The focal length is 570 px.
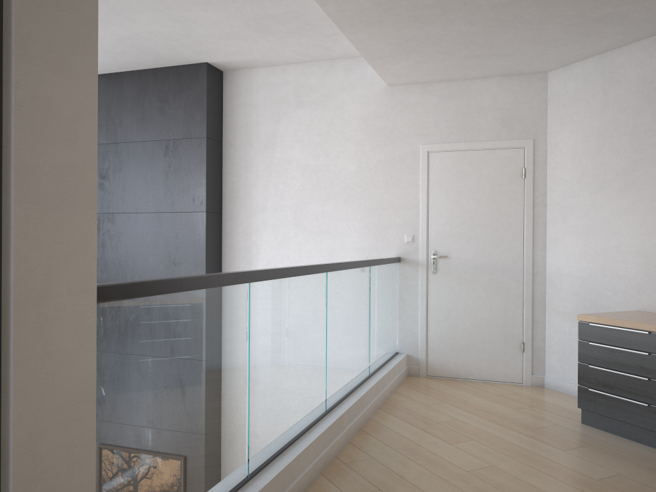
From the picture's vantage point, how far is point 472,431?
3703mm

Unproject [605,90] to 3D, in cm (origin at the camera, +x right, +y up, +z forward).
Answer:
(213, 119, 436)

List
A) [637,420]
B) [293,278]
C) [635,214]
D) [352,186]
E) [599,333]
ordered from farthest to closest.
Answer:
[352,186] → [635,214] → [599,333] → [637,420] → [293,278]

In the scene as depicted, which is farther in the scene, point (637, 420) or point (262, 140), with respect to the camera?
point (262, 140)

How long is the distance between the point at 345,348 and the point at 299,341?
2.74 ft

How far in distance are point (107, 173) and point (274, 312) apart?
4045mm

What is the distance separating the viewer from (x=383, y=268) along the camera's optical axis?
4747 mm

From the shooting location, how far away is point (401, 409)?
4.18 m

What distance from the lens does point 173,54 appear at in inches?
212

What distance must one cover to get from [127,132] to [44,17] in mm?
4898

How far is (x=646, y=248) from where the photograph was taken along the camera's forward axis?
4056 mm

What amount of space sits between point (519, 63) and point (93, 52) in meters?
4.00

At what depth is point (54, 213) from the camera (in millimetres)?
1309

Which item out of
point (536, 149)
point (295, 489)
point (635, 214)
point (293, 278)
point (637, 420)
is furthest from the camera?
point (536, 149)

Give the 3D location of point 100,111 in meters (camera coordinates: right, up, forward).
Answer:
(-2.41, 1.42, 6.02)

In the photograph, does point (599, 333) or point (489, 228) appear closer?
point (599, 333)

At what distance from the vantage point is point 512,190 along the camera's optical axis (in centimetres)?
496

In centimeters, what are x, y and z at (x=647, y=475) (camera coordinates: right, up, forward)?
(170, -122, 302)

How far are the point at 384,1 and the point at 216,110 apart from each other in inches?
108

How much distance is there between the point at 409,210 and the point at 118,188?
120 inches

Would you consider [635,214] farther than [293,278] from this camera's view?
Yes

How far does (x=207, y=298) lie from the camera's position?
6.95 feet

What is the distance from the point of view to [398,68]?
4.80 metres
